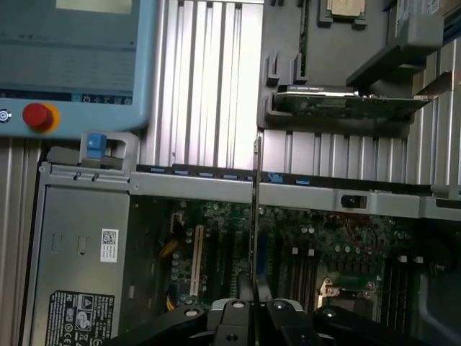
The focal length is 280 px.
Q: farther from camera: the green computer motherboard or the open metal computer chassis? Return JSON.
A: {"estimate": "green computer motherboard"}
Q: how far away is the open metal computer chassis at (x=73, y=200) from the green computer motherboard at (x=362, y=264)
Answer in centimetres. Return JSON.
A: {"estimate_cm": 33.7}
